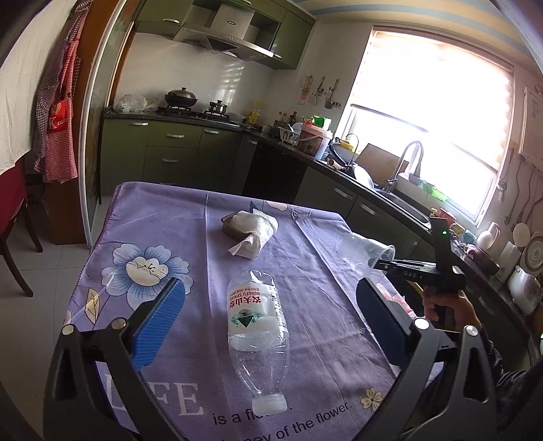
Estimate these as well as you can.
nearest to cam (point [195, 277]|point [273, 192]) ... point [195, 277]
range to point [291, 193] ... 1.41 meters
measured depth of point [435, 160] ... 1.12 meters
point [280, 147] camera range ... 1.44 meters
depth at point [282, 218] ... 0.55 meters
real distance point [282, 218] to point [195, 277] ... 0.31 meters
d(point [273, 192], point [280, 147]) ... 0.34 meters
